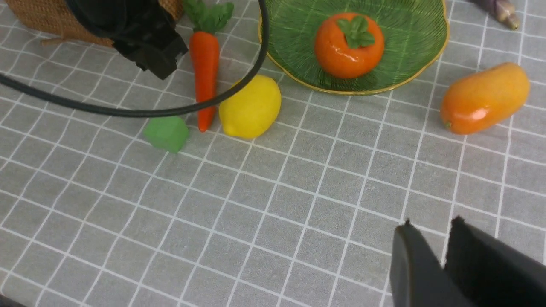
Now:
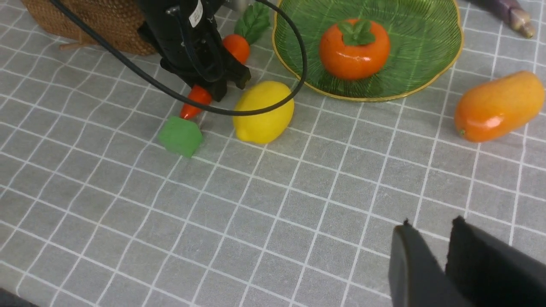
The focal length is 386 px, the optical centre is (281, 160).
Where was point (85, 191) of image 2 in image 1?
[70, 189]
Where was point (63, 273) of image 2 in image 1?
[49, 272]
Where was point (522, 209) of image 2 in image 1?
[508, 200]
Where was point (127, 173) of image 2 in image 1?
[113, 170]
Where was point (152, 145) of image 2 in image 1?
[138, 141]
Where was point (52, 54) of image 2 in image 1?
[34, 50]
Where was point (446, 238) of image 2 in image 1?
[434, 232]
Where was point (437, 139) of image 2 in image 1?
[423, 132]
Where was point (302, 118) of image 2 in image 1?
[289, 112]
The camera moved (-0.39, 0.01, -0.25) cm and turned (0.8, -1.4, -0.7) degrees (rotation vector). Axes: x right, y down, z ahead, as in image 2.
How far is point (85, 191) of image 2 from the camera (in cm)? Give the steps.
Same point in image 1: (70, 189)
Lens distortion: small
With the camera's turn undone = (70, 189) rotated by (-0.8, 1.4, 0.7) degrees = (82, 192)
Parallax in x = 82 - 85 = -3 px, too small to triangulate
Depth by eye ≈ 48.3 cm
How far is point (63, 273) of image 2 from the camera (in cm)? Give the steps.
Same point in image 1: (49, 272)
Lens distortion: small
With the camera's turn undone = (49, 272) rotated by (-0.8, 1.4, 0.7) degrees = (59, 273)
Parallax in x = 59 - 63 = -4 px, too small to triangulate
Depth by eye ≈ 43.8 cm
